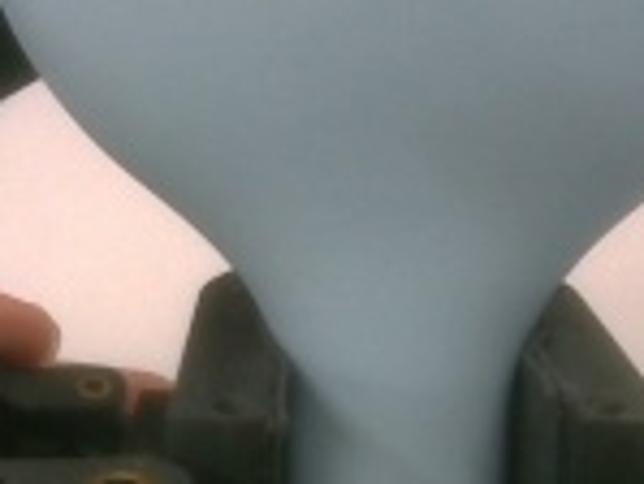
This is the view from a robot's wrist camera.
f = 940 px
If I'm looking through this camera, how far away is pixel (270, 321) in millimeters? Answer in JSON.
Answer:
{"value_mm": 84}
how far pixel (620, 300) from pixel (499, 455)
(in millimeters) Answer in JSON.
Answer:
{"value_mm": 186}
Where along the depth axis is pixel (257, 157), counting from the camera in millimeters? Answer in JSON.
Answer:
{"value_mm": 77}
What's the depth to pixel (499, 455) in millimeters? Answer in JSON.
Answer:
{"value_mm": 83}
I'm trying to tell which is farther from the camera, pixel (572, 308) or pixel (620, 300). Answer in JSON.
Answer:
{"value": "pixel (620, 300)"}
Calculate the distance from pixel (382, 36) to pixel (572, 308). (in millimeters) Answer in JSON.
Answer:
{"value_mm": 35}
